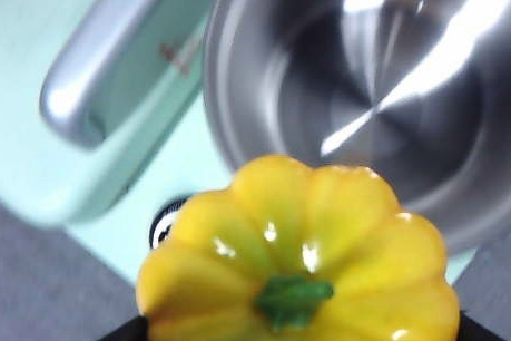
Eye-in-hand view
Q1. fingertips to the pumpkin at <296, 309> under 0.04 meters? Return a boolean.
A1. True

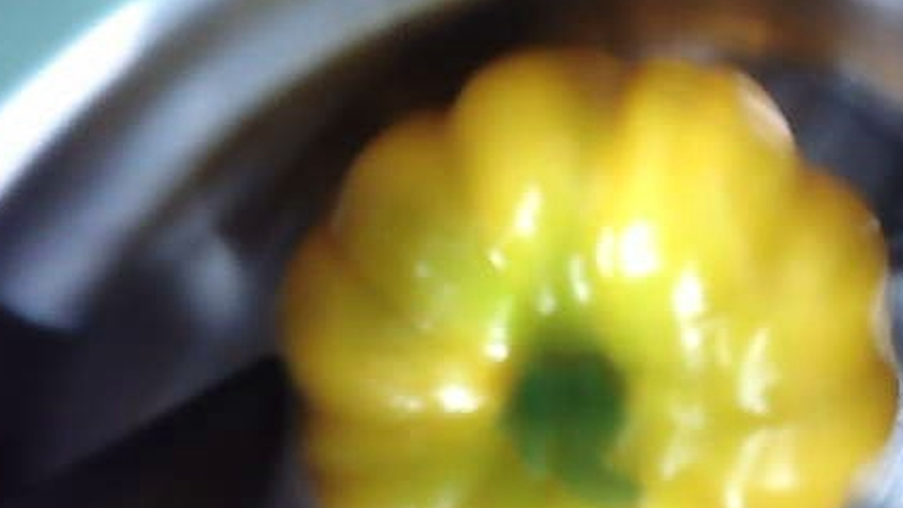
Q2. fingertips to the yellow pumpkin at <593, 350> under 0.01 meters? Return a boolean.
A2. False

